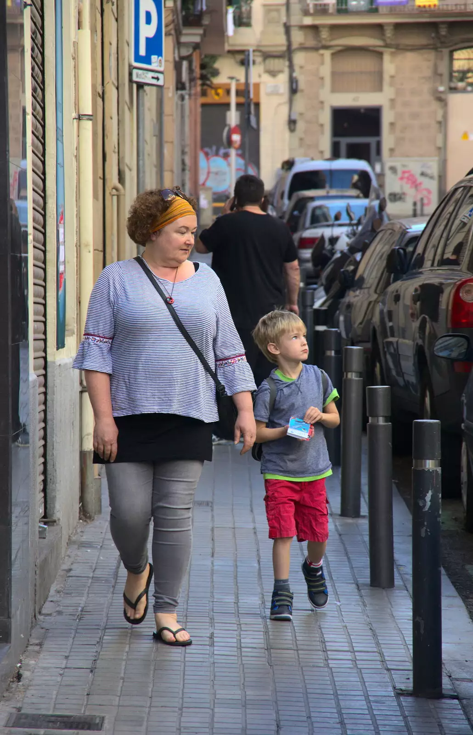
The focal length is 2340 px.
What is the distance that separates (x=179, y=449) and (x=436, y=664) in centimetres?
143

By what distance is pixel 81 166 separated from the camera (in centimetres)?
1314

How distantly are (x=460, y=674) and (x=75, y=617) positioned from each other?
1921 millimetres

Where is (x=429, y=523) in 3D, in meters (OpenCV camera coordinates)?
(0.65, 0.53, 7.95)

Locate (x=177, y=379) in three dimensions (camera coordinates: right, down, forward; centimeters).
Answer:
(-22, 4, 876)

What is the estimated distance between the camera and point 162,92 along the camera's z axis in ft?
120

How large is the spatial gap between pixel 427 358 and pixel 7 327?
7303 millimetres

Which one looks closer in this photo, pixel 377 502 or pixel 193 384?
pixel 193 384

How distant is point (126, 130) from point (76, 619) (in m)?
12.5

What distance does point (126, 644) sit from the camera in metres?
9.08

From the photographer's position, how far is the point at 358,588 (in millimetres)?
10867

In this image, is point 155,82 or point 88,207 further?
point 155,82

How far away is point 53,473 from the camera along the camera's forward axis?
10.9 m

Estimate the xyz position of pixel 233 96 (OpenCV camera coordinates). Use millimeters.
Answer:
(-76, -8128, 70187)

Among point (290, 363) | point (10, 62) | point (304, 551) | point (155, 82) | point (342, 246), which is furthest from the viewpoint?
point (342, 246)

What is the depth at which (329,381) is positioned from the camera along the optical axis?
10.2 metres

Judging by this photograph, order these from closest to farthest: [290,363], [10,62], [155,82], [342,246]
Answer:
[10,62]
[290,363]
[155,82]
[342,246]

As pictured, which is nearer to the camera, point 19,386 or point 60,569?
point 19,386

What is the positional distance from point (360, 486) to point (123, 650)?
5.15 metres

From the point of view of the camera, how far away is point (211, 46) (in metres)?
72.1

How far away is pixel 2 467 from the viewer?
7.89 m

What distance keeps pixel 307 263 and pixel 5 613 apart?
40.5 meters

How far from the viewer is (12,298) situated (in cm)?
783
